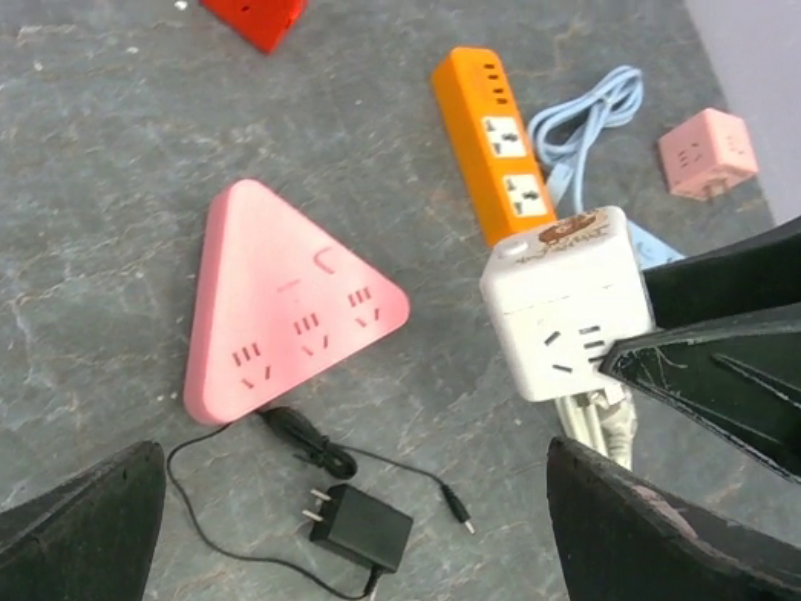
Which side should the gripper move toward to increase its distance from the orange power strip near [470, 83]?
A. right
B. left
B
In relation to the orange power strip near [470, 83], is the pink triangular power strip near [299, 302] right or left in the image?
A. right
B. left
B
Is the pink triangular power strip near [299, 302] located up or down from the orange power strip near [470, 83], as seen in the picture?
A. down
B. up
A
